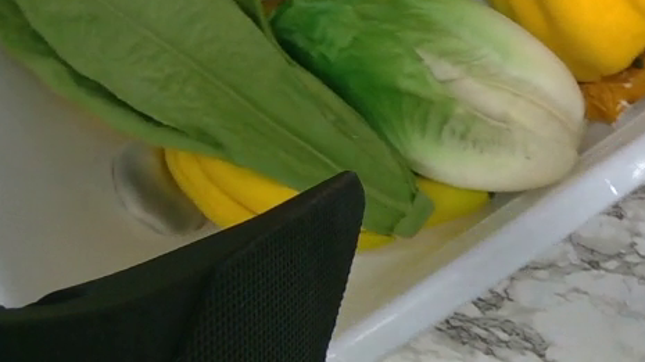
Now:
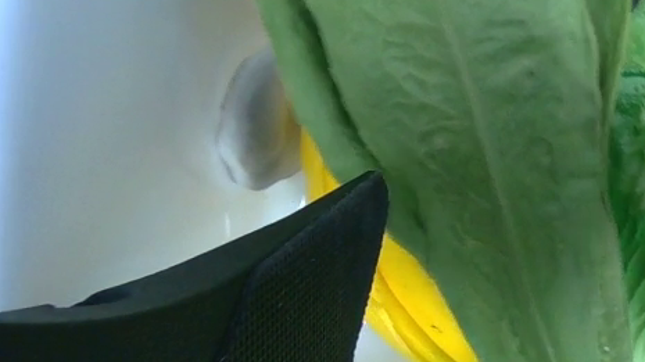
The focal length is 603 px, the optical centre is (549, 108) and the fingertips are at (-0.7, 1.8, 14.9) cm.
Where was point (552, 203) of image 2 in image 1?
[260, 80]
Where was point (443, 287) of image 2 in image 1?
[249, 165]
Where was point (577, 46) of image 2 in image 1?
[219, 4]
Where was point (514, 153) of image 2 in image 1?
[224, 69]
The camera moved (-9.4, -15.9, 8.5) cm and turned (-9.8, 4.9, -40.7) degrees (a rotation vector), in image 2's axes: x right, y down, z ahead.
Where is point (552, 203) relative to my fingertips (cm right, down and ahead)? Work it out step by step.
Match in image 1: (260, 80)
Lens distortion: small
Corrected for the turn = (260, 80) rotated by (9.8, -4.9, 40.7) degrees = (316, -241)
Parallax in y = -241 - 203 = -444 px
Pixels from centre = -241 - 108 = -349 px
Depth = (focal length * move down - pixels from centre * move ahead) / parallax = (603 * (-15.9) - (-349) * 8.5) / (-444) = (-9587.7 - (-2966.5)) / (-444) = -6621.2 / (-444) = 14.9 cm
Right of the camera = (x - centre x) * depth / focal length = (552 - 549) * 14.9 / 603 = 0.1 cm
Down from the camera = (y - centre y) * depth / focal length = (203 - 108) * 14.9 / 603 = 2.3 cm
Offset = (right, down, depth) - fingertips = (0.1, 2.3, 14.9) - (-0.7, 1.8, 14.9) = (0.8, 0.5, 0.0) cm
If I closed now, would that point be between the fingertips? yes
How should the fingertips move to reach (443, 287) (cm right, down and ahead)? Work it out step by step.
Match in image 1: (249, 165)
Lens distortion: small
Corrected for the turn = (249, 165) rotated by (9.8, -4.9, 40.7) degrees = (251, -174)
Parallax in y = -174 - 287 = -461 px
Pixels from centre = -174 - 108 = -282 px
Depth = (focal length * move down - pixels from centre * move ahead) / parallax = (603 * (-15.9) - (-282) * 8.5) / (-461) = (-9587.7 - (-2397)) / (-461) = -7190.7 / (-461) = 15.6 cm
Right of the camera = (x - centre x) * depth / focal length = (443 - 549) * 15.6 / 603 = -2.7 cm
Down from the camera = (y - centre y) * depth / focal length = (287 - 108) * 15.6 / 603 = 4.6 cm
Offset = (right, down, depth) - fingertips = (-2.7, 4.6, 15.6) - (-0.7, 1.8, 14.9) = (-2.0, 2.8, 0.7) cm
If I closed now, would that point be between the fingertips? no
